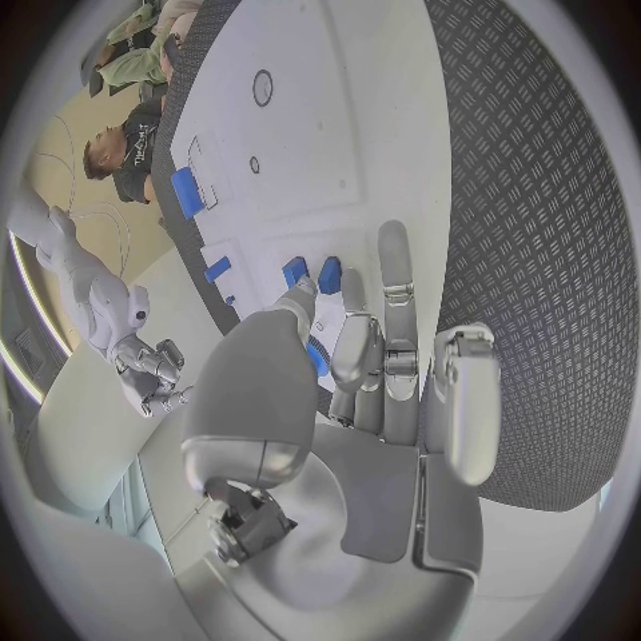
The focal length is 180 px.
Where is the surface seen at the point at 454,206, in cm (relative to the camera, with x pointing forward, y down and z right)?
(7.5, -4.9, 7.0)

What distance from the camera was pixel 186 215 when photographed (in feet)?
0.647

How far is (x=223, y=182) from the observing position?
0.497 ft

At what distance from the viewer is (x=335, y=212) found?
0.110m

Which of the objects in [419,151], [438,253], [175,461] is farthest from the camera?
[175,461]

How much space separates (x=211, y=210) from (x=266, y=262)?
0.121m

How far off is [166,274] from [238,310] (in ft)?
3.977

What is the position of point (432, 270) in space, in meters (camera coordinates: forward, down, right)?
(0.095, -0.025, 0.064)

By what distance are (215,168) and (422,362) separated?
243 millimetres

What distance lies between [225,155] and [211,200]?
0.140 ft

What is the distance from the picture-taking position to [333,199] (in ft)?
0.334

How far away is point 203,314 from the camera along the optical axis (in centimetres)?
128.8

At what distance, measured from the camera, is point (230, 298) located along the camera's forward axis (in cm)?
28.5

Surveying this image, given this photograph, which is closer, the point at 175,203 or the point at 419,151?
the point at 419,151

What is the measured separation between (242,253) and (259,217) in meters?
0.076

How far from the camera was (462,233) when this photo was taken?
7.9 cm

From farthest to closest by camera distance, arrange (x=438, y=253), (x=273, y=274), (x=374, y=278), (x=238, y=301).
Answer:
(x=238, y=301) → (x=273, y=274) → (x=374, y=278) → (x=438, y=253)

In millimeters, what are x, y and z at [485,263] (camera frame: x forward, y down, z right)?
(78, -27, 93)

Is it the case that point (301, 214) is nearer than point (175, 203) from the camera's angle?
Yes

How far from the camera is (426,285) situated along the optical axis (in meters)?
0.102

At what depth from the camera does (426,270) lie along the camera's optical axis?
0.097 meters

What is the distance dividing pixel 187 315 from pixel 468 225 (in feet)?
5.175

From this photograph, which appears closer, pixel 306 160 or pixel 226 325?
pixel 306 160
